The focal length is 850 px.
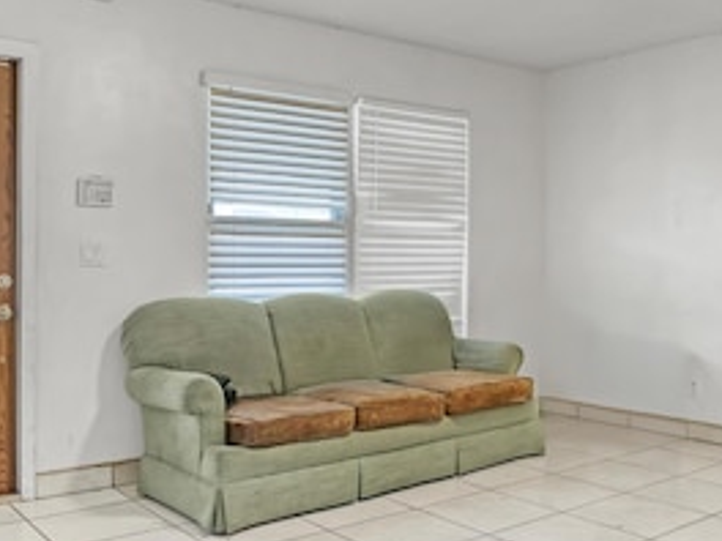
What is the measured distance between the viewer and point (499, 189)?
20.3 feet

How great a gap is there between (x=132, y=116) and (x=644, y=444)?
363 centimetres

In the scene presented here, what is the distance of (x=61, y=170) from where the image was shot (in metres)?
4.31

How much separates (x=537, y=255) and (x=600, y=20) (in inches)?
78.3

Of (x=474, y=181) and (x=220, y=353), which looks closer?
(x=220, y=353)

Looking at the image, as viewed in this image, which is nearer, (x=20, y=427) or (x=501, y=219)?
(x=20, y=427)

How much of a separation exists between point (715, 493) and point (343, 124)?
303 cm

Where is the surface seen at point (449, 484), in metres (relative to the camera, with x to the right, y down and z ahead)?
(0.48, 1.12, 4.43)

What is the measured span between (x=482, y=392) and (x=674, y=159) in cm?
215

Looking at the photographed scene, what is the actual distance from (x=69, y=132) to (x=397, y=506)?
96.3 inches

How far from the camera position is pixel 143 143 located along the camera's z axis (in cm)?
455

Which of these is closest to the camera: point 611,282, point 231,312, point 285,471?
point 285,471

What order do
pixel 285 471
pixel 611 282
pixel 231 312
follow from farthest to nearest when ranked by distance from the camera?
pixel 611 282, pixel 231 312, pixel 285 471

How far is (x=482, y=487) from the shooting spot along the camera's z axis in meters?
4.37

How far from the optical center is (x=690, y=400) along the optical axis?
212 inches

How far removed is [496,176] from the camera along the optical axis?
6170 millimetres

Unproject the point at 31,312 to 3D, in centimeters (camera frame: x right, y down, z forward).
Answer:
(-156, 20, 422)

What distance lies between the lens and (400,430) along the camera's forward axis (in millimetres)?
4330

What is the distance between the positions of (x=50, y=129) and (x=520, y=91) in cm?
347

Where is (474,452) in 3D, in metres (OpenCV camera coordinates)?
(0.64, 0.99, 4.65)

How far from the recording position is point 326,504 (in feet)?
13.2

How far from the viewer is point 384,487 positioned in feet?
13.9
